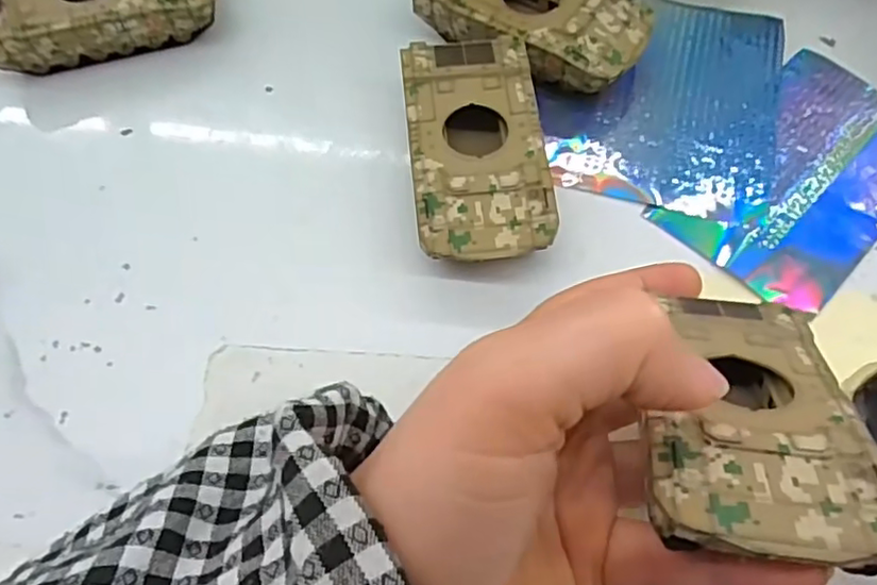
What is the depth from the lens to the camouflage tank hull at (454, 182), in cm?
26.4
